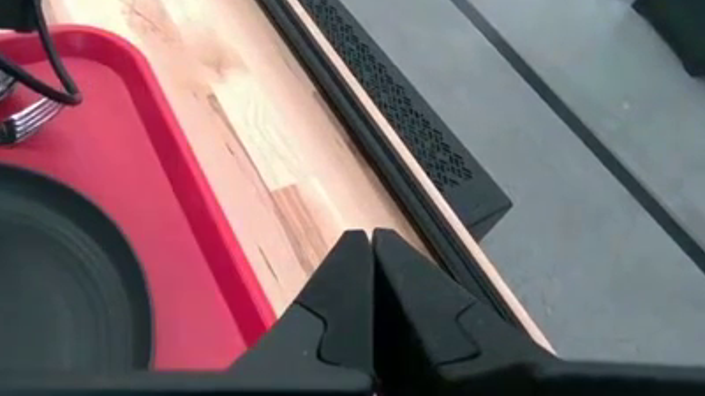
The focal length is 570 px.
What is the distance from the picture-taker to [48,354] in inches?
13.34

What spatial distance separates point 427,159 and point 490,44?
146.9 cm

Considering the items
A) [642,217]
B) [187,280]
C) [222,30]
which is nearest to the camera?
[187,280]

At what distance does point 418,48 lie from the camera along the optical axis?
2.07 metres

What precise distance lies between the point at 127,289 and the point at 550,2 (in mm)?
2591

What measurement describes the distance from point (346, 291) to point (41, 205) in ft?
1.18

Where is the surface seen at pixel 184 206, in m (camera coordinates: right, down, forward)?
(-0.129, 0.007, 0.430)

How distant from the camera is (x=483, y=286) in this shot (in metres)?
0.46

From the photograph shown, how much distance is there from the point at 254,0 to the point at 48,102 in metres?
0.25

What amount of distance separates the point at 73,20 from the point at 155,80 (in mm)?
122

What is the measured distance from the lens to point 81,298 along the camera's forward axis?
35.8 centimetres

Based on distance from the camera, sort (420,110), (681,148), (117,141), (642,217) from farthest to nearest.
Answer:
(681,148) → (642,217) → (420,110) → (117,141)

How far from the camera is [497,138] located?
1.92 metres

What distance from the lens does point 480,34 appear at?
2.24m

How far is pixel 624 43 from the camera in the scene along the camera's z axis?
2.52 metres

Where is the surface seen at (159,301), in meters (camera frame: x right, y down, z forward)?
(-0.133, 0.071, 0.387)

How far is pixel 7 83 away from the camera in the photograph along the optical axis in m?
0.42

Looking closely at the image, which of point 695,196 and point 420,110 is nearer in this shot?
point 420,110

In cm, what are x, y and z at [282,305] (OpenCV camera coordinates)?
(-5.1, 7.7, 41.6)

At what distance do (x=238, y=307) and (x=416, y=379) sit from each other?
341mm

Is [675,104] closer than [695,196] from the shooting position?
No

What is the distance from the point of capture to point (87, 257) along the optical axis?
14.45 inches

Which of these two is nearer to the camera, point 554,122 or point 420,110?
point 420,110
